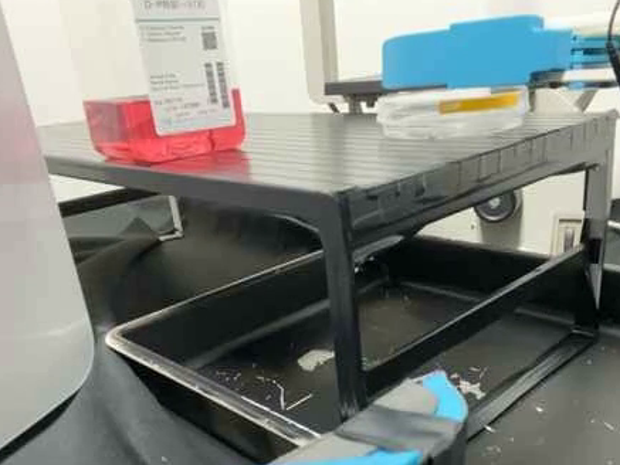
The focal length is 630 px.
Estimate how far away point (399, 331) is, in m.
0.52
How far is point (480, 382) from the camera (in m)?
0.43
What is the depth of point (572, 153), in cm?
38.3
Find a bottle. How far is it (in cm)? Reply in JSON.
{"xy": [151, 47], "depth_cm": 35.8}
